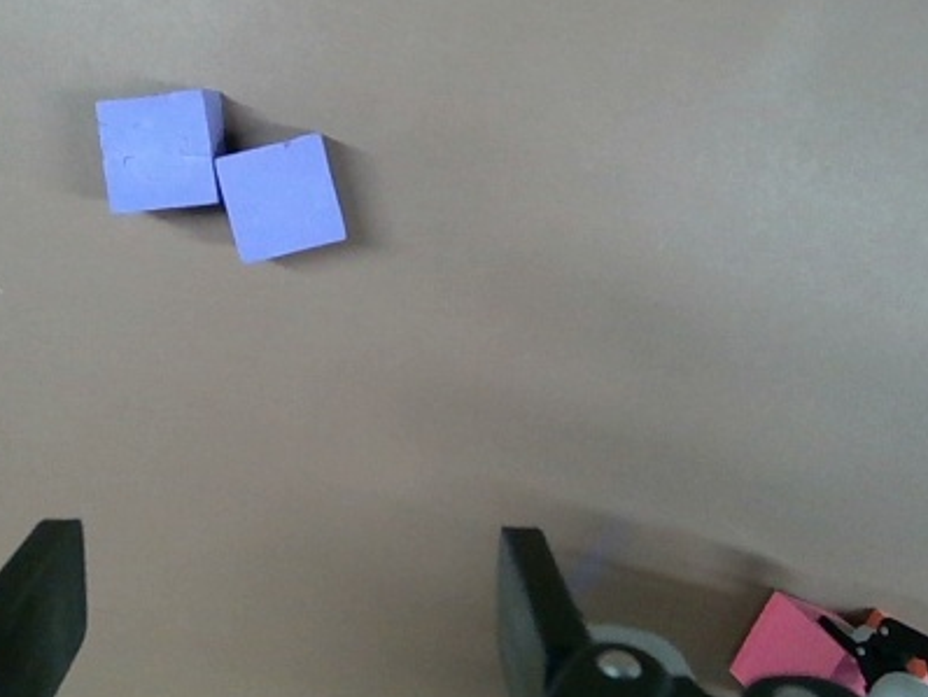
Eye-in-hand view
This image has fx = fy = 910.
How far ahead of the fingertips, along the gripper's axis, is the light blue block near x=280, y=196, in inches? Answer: approx. 13.1 inches
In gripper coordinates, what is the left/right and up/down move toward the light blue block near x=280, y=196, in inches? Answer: left by 1.0 inches, then up by 2.4 inches
